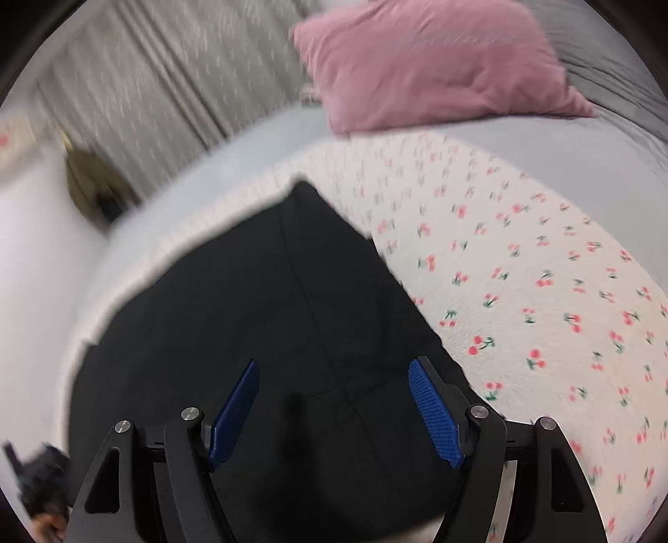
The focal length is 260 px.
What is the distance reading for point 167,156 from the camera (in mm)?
1920

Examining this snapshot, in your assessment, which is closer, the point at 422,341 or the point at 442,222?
the point at 422,341

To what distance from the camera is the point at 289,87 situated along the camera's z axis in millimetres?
1831

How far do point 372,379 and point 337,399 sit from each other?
0.087 feet

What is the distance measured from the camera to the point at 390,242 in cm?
27.3

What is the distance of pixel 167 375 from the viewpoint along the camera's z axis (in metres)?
0.222

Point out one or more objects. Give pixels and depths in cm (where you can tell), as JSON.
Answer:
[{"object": "pink pillow", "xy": [431, 62]}, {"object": "sheet", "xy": [542, 271], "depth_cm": 17.6}]

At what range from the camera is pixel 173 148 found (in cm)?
188.8

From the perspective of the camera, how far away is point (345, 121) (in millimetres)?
488

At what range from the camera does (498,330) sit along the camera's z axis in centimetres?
17.0

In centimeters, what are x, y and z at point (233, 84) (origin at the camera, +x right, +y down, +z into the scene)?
(-95.8, -191.2, 165.9)

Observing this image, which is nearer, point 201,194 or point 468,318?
point 468,318

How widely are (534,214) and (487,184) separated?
82 millimetres

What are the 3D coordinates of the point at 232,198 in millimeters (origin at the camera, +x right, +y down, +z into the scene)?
(-240, -212, 532)

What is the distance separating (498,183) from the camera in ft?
0.862

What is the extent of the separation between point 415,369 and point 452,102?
0.523 m

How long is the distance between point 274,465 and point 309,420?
1.62 inches
